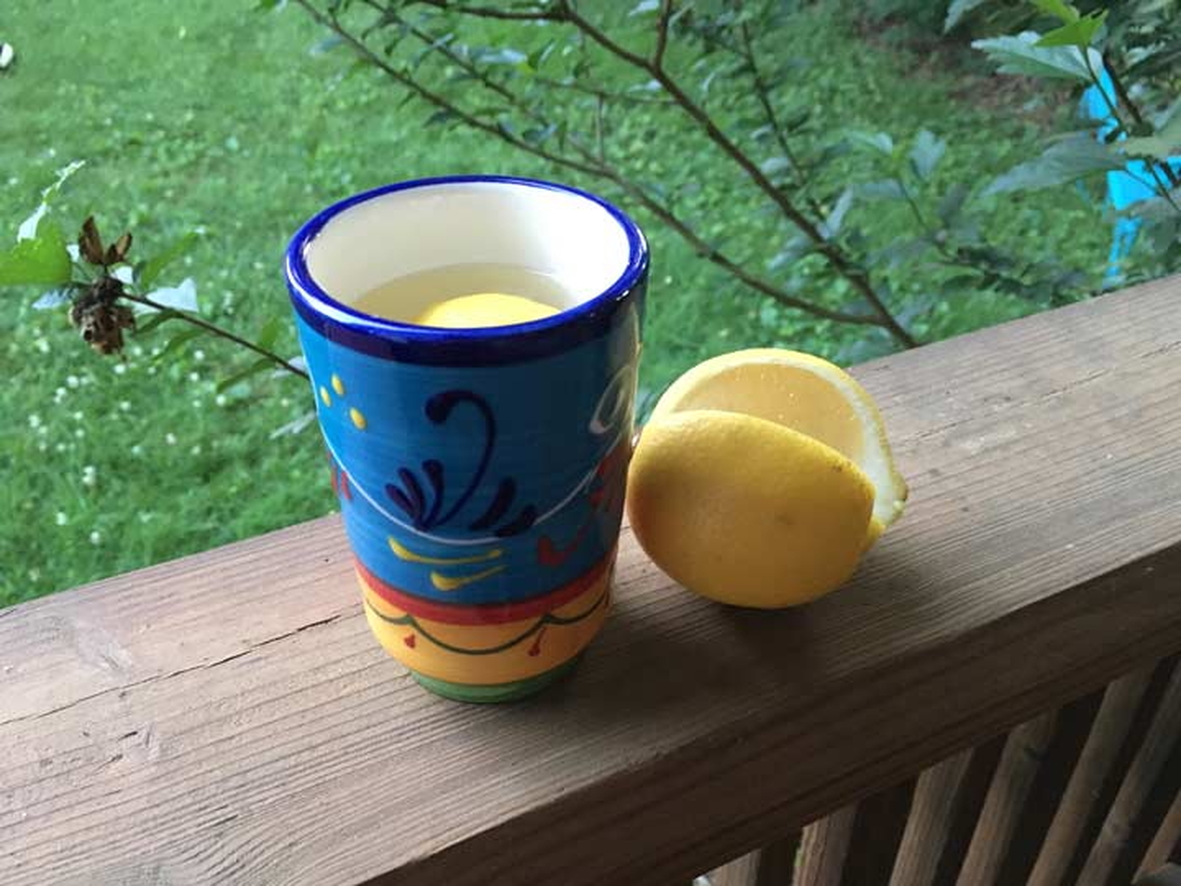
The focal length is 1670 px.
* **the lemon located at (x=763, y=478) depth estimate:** 437 mm
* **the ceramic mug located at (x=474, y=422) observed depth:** 376 mm
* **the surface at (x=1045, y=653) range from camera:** 489 mm
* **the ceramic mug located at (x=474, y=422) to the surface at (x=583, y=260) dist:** 64 mm
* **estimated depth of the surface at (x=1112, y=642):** 497 mm
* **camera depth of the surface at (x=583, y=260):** 419 mm
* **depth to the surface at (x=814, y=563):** 445 mm
